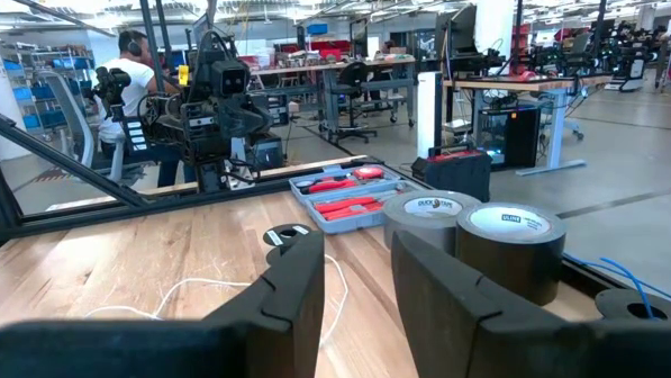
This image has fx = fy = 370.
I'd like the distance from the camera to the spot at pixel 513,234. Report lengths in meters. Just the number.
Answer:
0.389
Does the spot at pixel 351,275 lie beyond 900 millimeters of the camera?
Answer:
nope
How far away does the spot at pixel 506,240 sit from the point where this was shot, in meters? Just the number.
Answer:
0.349
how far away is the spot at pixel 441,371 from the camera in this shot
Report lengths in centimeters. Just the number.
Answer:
7.3
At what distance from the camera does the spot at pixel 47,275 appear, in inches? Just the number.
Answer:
19.6
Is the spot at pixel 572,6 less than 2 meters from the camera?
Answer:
nope
